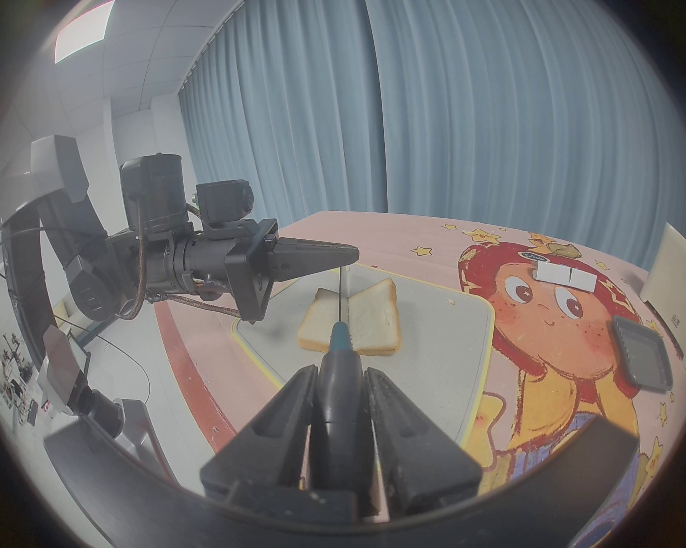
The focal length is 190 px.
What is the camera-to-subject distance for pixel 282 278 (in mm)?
152

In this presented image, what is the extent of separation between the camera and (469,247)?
304 mm

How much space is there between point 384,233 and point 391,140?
2.347 feet

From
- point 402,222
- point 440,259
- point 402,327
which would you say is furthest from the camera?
point 402,222

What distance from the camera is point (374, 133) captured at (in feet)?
2.74

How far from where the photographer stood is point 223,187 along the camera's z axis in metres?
0.11

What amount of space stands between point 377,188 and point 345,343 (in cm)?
105.6

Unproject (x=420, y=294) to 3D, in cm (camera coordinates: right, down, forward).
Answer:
(9.3, 2.5, 21.2)

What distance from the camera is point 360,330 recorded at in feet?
0.54

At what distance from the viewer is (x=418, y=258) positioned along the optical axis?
0.29 m

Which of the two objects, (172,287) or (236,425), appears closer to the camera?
(236,425)

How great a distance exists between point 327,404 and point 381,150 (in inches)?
43.56

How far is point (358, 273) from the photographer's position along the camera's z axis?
0.27 meters

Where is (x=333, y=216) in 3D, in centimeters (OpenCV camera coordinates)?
(-3.2, -19.0, 59.5)

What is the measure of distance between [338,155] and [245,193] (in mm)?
1144

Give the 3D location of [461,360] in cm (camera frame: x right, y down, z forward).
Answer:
(10.1, 7.4, 13.3)

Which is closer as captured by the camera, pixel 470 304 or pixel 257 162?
pixel 470 304

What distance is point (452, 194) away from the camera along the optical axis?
0.84 metres

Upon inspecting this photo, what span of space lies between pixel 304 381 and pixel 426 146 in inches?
40.75

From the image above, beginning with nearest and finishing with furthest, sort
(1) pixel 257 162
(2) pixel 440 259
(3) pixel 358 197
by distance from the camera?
(2) pixel 440 259 < (3) pixel 358 197 < (1) pixel 257 162

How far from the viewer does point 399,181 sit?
0.90 meters

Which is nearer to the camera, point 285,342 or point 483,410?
point 483,410

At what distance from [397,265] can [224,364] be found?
10.30 inches
